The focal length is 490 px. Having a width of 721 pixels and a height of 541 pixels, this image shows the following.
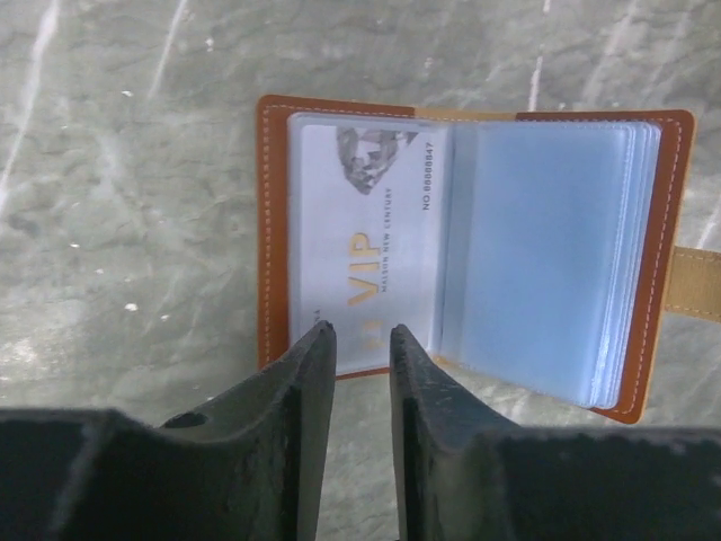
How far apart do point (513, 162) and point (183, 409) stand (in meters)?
0.145

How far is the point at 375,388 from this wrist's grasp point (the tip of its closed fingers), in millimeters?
62

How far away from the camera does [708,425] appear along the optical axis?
0.281m

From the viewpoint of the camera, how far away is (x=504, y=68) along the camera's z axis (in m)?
0.188

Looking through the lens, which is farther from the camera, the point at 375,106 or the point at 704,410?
the point at 704,410

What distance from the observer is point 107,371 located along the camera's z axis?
16.9 cm

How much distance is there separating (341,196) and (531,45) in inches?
4.08

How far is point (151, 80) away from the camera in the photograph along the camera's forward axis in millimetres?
153

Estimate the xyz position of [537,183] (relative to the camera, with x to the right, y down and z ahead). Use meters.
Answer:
(0.056, -0.028, 0.151)

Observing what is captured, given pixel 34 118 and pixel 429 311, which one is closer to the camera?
pixel 34 118

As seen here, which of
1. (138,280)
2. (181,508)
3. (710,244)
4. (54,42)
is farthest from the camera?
(710,244)

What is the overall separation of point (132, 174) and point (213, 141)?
2.7cm

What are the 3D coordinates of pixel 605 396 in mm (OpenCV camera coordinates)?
(79, 40, 152)

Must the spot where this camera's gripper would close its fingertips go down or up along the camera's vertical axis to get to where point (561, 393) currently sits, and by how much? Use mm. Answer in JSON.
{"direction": "down", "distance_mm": 23}

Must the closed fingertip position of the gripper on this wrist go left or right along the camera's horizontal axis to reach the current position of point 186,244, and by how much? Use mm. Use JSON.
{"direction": "left", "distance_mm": 59}

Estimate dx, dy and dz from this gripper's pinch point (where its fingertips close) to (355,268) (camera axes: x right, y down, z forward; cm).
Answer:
(-0.2, -1.9, 1.6)

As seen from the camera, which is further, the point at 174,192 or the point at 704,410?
the point at 704,410

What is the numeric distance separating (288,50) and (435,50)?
54 millimetres

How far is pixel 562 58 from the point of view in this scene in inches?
7.67

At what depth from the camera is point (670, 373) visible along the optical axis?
0.851 feet

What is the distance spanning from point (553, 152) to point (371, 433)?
134 mm

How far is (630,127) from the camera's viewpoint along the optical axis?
131mm

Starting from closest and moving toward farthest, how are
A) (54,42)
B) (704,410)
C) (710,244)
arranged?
(54,42), (710,244), (704,410)

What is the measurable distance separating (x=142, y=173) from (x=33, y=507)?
0.471ft

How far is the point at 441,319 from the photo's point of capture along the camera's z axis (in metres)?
0.187

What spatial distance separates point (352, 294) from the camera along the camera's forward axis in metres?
0.168

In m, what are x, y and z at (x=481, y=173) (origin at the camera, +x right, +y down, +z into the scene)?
(0.042, -0.033, 0.165)
